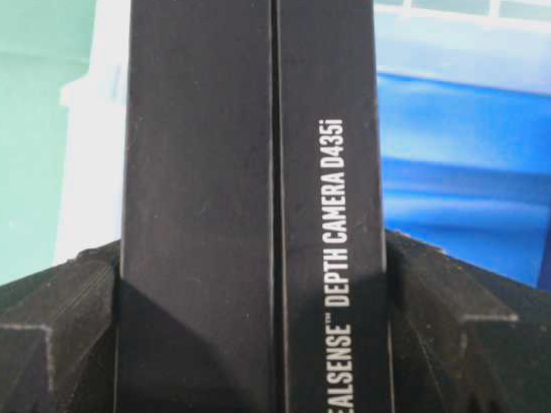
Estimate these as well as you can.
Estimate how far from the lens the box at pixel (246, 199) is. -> 5.0 in.
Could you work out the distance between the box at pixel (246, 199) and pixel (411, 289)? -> 1.4 in.
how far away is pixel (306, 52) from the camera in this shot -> 5.3 in.
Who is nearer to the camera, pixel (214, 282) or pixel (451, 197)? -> Pixel (214, 282).
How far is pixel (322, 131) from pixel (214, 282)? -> 1.4 in.
